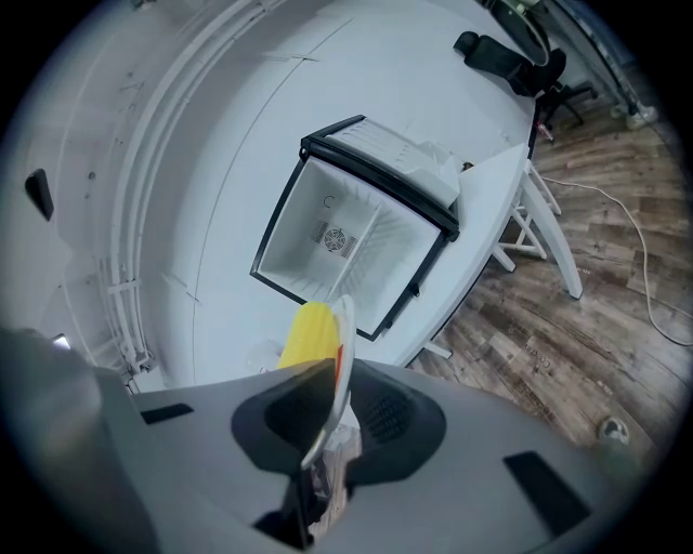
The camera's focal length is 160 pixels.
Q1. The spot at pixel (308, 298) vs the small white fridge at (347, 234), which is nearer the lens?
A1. the spot at pixel (308, 298)

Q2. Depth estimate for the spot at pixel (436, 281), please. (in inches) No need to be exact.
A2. around 16 inches

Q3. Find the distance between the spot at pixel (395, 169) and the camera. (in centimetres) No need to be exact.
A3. around 35 centimetres

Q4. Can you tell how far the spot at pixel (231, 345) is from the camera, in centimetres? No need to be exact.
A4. around 140 centimetres

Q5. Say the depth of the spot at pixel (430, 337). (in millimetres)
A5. around 373 millimetres

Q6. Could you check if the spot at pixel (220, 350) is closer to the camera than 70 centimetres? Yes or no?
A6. no

